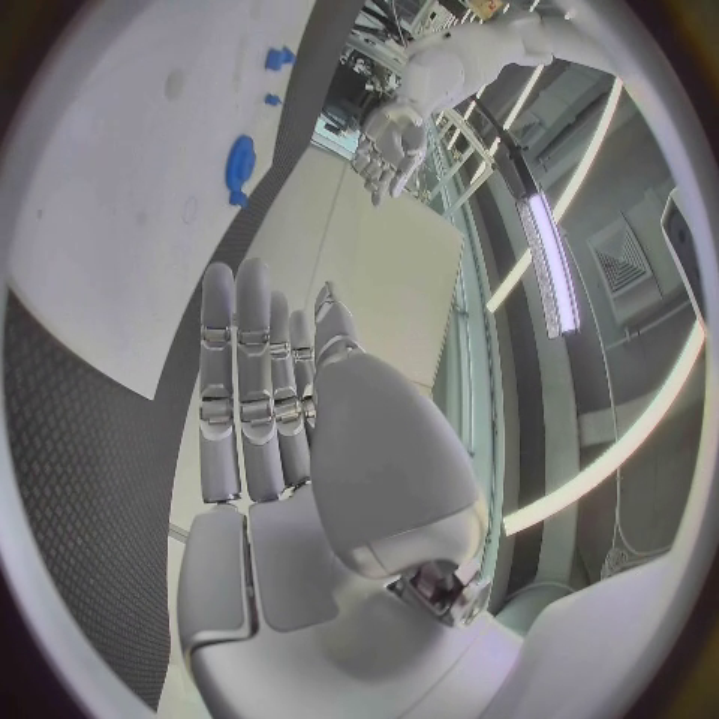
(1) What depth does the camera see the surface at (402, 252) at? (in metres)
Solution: I'd estimate 1.106 m.
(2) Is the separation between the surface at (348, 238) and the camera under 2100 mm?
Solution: yes
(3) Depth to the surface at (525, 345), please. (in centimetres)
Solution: It's about 165.8 cm away.
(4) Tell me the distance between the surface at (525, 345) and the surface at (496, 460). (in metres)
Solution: Around 1.009 m.
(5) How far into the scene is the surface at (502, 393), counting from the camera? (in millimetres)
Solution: Approximately 1642 mm.
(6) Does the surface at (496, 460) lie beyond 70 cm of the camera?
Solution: yes
